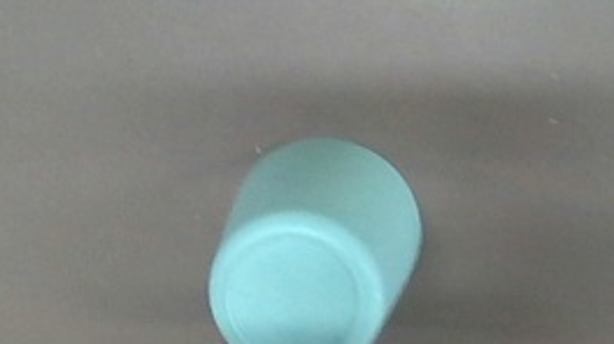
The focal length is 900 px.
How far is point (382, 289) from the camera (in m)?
0.280
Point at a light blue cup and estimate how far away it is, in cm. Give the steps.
Position in the image: (322, 242)
Endpoints: (229, 220), (399, 296)
Size in the image = √((399 - 229)² + (296 - 220)²) = 186 px
True size ≈ 6.0 cm
Distance = focal length · true size / size in the image = 900 · 6.0 / 186 = 29.0 cm
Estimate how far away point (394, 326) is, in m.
0.370
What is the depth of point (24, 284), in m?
0.380
